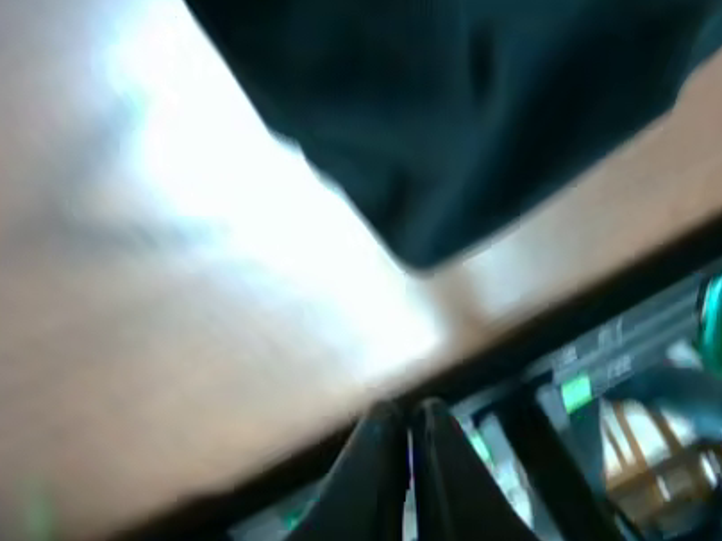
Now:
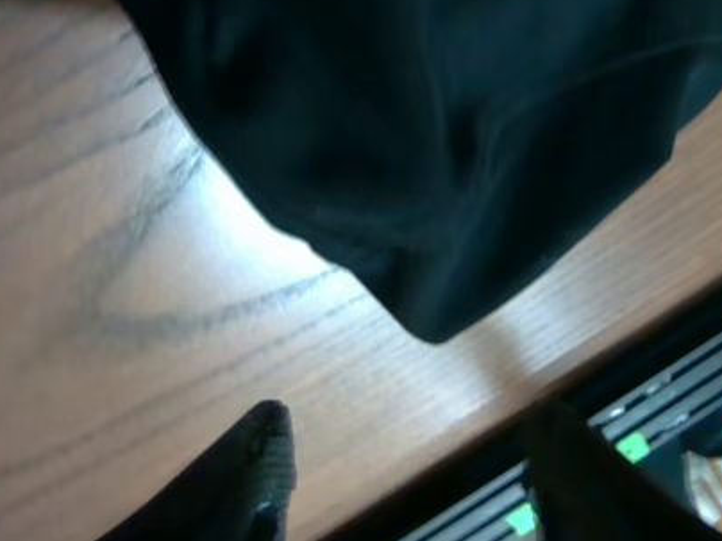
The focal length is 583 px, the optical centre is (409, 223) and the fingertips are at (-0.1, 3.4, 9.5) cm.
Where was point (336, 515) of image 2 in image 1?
[287, 438]
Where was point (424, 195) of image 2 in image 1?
[438, 110]
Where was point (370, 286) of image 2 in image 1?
[361, 210]
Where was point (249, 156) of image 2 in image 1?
[258, 51]
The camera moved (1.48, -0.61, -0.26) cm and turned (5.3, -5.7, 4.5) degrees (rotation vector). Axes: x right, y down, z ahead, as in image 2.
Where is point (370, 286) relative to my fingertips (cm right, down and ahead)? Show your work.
Match in image 1: (361, 210)
Lens distortion: small
Corrected for the turn = (361, 210) rotated by (-5.3, 5.7, -4.5) degrees = (420, 265)
Shift in x = 420 - 370 = 50 px
Pixels from centre = 420 - 409 = 11 px
Depth = (focal length * move right - pixels from centre * move ahead) / shift = (583 * 1.48 - 11 * (-0.26)) / 50 = (862.84 - (-2.86)) / 50 = 865.7 / 50 = 17.3 cm
Right of the camera = (x - centre x) * depth / focal length = (370 - 409) * 17.3 / 583 = -1.2 cm
Down from the camera = (y - centre y) * depth / focal length = (286 - 223) * 17.3 / 583 = 1.9 cm
From the fingertips = (right, down, depth) - fingertips = (-1.2, 1.9, 17.3) - (-0.1, 3.4, 9.5) = (-1.1, -1.5, 7.8) cm
Would closing now pinch that exact spot? no
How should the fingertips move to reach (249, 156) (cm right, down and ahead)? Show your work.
Match in image 1: (258, 51)
Lens distortion: small
Corrected for the turn = (258, 51) rotated by (-5.3, 5.7, -4.5) degrees = (311, 121)
Shift in x = 311 - 249 = 62 px
Pixels from centre = 311 - 409 = -98 px
Depth = (focal length * move right - pixels from centre * move ahead) / shift = (583 * 1.48 - (-98) * (-0.26)) / 62 = (862.84 - 25.48) / 62 = 837.36 / 62 = 13.5 cm
Right of the camera = (x - centre x) * depth / focal length = (249 - 409) * 13.5 / 583 = -3.7 cm
Down from the camera = (y - centre y) * depth / focal length = (156 - 223) * 13.5 / 583 = -1.6 cm
From the fingertips = (right, down, depth) - fingertips = (-3.7, -1.6, 13.5) - (-0.1, 3.4, 9.5) = (-3.6, -5.0, 4.0) cm
Would closing now pinch that exact spot? no
